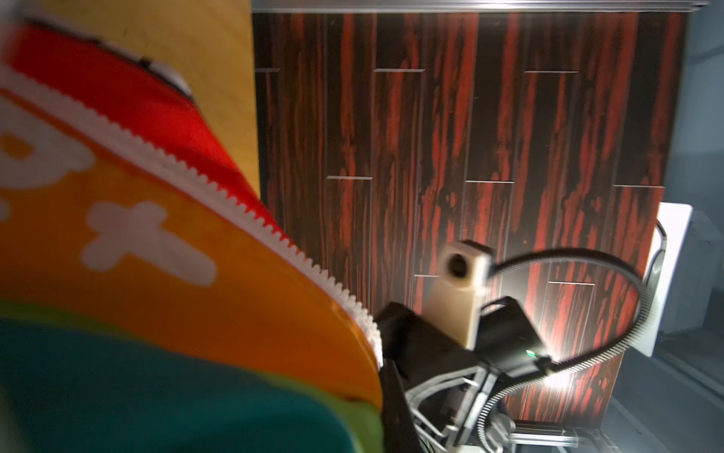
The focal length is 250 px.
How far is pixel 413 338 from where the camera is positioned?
22.0cm

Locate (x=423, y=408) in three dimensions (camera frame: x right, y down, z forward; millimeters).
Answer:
(35, 115, 177)

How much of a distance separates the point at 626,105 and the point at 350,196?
0.649 m

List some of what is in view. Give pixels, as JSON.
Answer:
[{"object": "white zipper teeth", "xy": [235, 204]}]

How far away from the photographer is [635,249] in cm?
61.4

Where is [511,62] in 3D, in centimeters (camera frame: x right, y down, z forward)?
(30.7, -35.1, 56.4)

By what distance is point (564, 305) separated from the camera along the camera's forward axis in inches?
25.62

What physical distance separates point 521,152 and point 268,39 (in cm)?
63.2

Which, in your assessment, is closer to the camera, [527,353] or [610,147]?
[527,353]

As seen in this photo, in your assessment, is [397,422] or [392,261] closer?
[397,422]

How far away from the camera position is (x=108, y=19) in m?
0.266

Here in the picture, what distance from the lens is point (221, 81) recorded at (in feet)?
1.446

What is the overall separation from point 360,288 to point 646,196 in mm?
711

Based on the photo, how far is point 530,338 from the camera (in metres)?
0.245

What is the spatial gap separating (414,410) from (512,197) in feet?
1.846

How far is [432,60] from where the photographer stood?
57.1cm

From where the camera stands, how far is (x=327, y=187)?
0.630 meters
